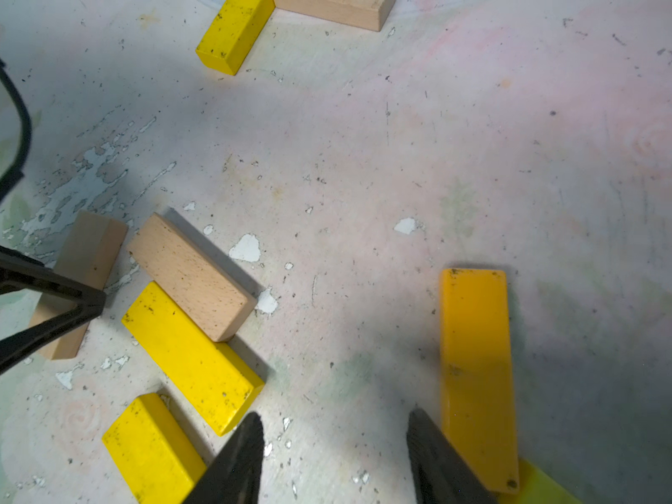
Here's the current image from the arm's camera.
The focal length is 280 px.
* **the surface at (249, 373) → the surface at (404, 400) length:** 3.3 inches.
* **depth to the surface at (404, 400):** 5.8 inches.
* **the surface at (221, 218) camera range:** 7.5 inches.
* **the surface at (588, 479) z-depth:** 5.0 inches.
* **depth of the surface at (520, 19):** 7.6 inches.
